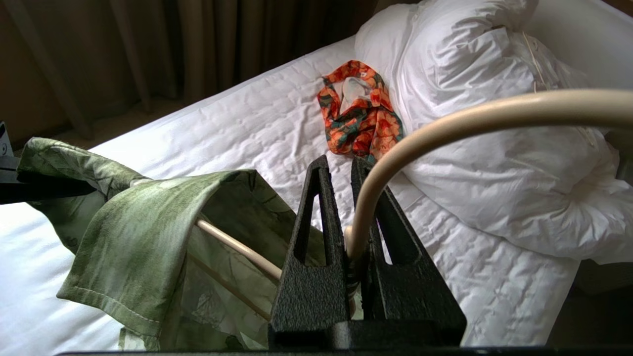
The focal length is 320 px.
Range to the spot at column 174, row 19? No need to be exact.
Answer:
about 5 feet
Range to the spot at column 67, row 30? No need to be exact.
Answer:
about 4 feet
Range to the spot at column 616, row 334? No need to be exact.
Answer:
about 5 feet
